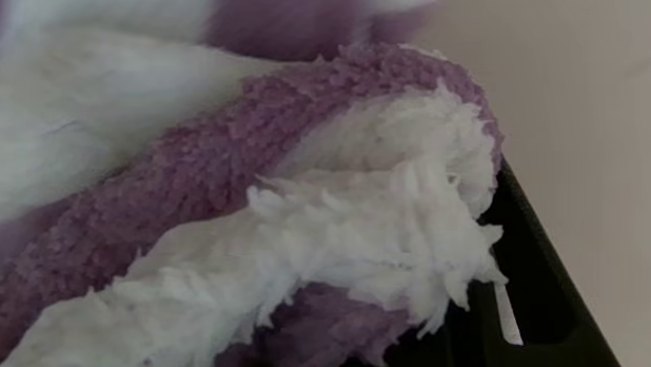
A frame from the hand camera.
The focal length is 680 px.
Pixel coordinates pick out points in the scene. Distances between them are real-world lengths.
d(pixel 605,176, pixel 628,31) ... 30 millimeters
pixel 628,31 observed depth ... 130 millimeters
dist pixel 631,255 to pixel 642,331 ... 19 millimeters
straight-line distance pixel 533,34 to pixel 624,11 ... 20 millimeters
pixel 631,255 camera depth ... 134 millimeters
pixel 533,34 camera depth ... 129 millimeters
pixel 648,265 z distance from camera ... 135 millimeters
